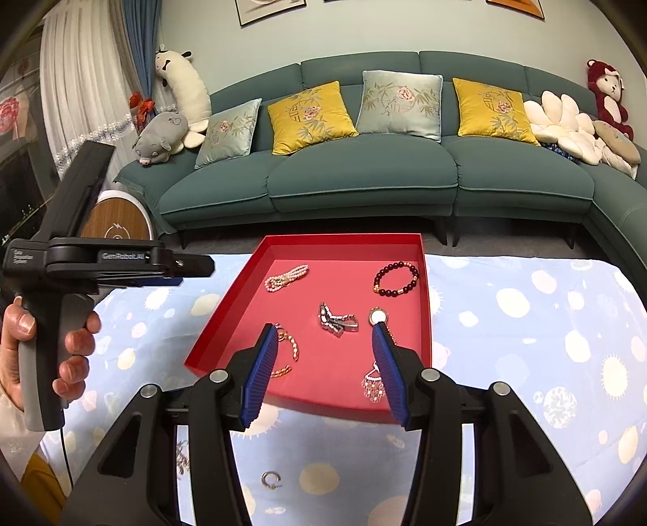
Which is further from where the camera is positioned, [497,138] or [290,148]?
[290,148]

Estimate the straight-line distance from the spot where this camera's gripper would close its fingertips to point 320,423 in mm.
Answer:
136

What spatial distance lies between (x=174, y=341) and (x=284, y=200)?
0.713m

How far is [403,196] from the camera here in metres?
0.798

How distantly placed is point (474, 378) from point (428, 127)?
1096 mm

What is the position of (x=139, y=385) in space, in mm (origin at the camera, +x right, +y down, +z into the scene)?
(-260, 174, 248)

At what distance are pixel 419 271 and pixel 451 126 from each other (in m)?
1.050

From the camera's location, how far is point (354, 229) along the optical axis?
1.170m

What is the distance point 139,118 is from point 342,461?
6.678 feet

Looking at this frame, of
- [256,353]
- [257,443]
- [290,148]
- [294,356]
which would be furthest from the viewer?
[290,148]

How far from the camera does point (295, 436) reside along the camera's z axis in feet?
0.630

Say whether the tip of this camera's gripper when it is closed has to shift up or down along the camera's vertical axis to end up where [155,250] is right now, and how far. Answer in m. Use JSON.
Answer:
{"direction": "up", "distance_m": 0.044}

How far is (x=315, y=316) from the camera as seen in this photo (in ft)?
1.017

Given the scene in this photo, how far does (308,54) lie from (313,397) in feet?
5.662

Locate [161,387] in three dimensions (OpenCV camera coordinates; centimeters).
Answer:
(-21.3, 16.5, 24.6)

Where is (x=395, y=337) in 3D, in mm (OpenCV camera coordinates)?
(81, 84, 263)

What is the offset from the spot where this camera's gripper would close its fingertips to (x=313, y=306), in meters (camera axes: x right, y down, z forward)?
(-0.015, 0.021, 0.193)

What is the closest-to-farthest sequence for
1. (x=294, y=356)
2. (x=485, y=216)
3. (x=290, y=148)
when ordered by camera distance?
1. (x=294, y=356)
2. (x=485, y=216)
3. (x=290, y=148)

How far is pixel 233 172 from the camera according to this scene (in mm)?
1020

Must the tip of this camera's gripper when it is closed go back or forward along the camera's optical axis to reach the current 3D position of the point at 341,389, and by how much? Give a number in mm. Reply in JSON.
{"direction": "forward", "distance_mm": 97}

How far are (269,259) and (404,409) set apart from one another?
359mm

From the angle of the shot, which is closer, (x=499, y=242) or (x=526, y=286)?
(x=526, y=286)

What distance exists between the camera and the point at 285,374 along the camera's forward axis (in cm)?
25.0

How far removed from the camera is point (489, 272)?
30.2 cm

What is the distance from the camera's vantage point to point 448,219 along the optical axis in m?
0.942

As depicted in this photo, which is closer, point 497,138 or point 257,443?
point 257,443

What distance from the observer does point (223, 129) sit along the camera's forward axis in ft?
3.944
